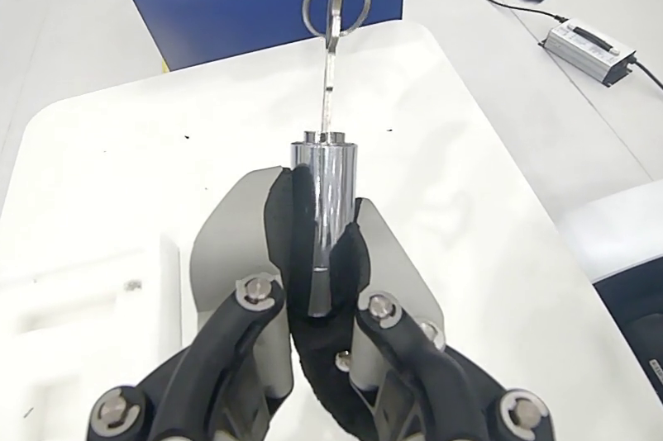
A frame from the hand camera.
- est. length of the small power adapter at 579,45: 0.28 metres
